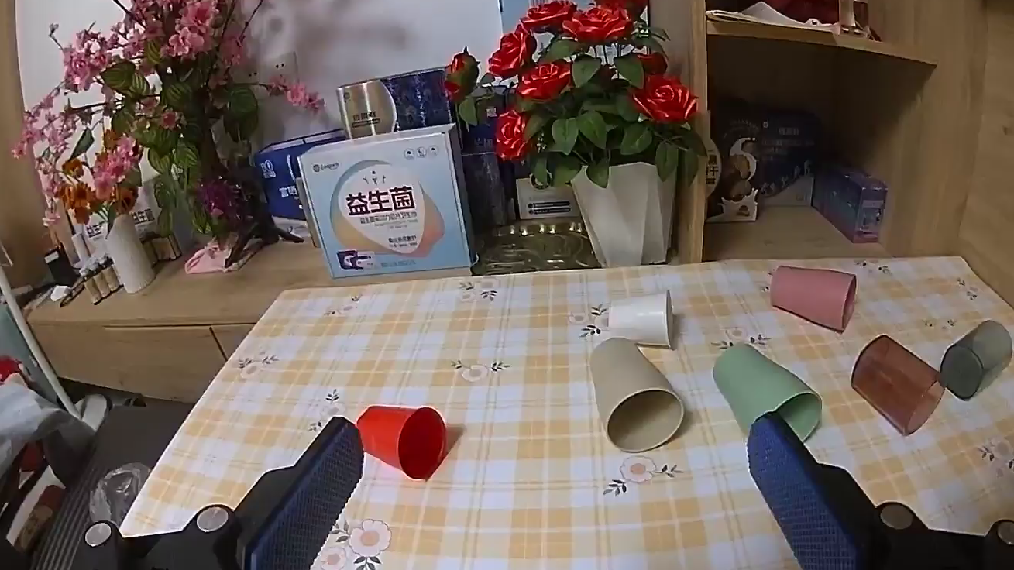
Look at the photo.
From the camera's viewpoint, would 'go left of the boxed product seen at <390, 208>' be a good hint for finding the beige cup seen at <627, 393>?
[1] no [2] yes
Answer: 1
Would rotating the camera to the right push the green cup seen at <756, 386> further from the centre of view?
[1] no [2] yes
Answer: 1
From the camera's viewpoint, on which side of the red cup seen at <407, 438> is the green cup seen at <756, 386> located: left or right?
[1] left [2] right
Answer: 2
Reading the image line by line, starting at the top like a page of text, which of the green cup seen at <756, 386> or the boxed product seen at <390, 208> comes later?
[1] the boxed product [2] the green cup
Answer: 2
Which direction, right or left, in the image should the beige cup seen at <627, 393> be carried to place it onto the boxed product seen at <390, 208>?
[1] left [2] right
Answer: 1
